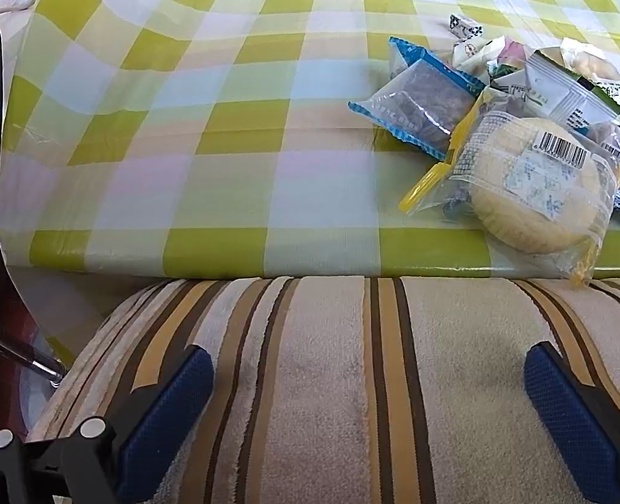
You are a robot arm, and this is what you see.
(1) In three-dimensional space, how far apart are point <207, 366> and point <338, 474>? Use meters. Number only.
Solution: 0.051
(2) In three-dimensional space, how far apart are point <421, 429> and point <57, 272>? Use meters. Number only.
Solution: 0.235
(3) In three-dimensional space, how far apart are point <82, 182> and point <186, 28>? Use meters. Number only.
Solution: 0.206
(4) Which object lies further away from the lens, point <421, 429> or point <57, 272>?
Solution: point <57, 272>
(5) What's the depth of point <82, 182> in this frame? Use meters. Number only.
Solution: 0.230
